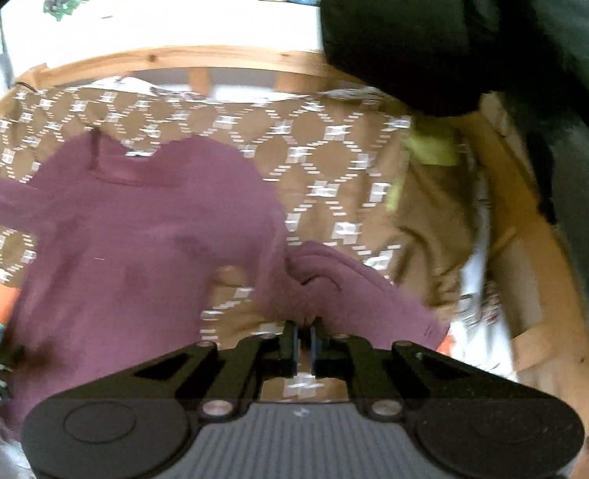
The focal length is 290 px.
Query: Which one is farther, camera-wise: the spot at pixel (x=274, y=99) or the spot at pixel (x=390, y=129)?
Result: the spot at pixel (x=274, y=99)
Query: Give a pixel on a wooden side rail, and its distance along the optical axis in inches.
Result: (x=533, y=237), 10.8 inches
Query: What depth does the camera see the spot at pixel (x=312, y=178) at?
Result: 15.0 inches, roughly.
